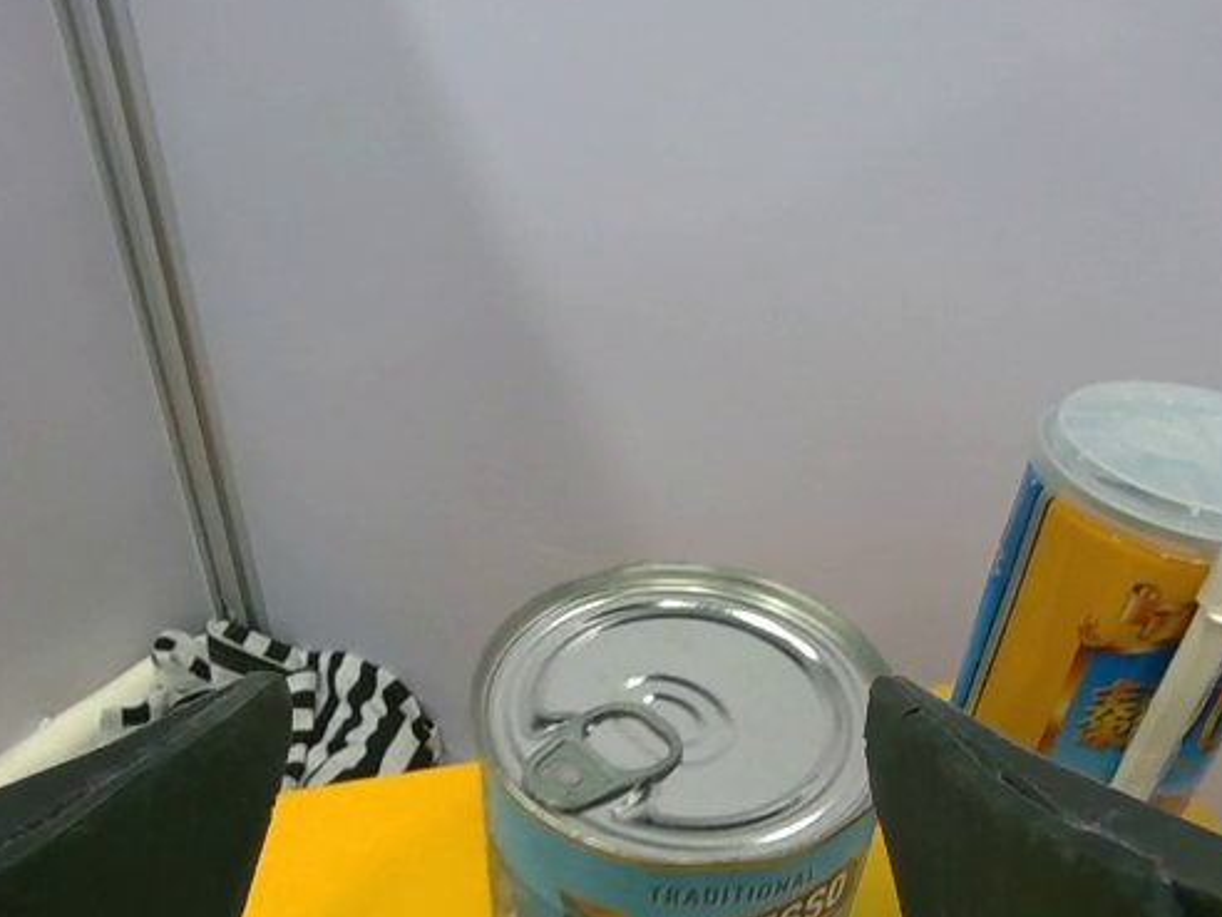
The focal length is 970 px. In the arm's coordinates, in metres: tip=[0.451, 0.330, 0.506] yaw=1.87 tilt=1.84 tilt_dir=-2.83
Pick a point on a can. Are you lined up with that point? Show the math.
Can: pixel (669, 714)
Spot straight below the gripper: (571, 900)
Offset right in the picture ≈ 0.018 m
Offset up in the picture ≈ 0.032 m
Picture right, in the arm's axes = (cos(yaw), sin(yaw)) = (cos(1.87), sin(1.87)) = (-0.295, 0.956)
Picture up, in the arm's axes = (-sin(yaw), cos(yaw)) = (-0.956, -0.295)
Move = offset right × picture right + offset up × picture up = 0.018 × (-0.295, 0.956) + 0.032 × (-0.956, -0.295) = (-0.036, 0.008) m
Goal = tip + move = (0.451, 0.330) + (-0.036, 0.008) = (0.415, 0.338) m
Distance to move = √((-0.036)² + 0.008²) = 0.037 m
Lined up (within 0.02 m)? 0.037 ≥ 0.02, so no
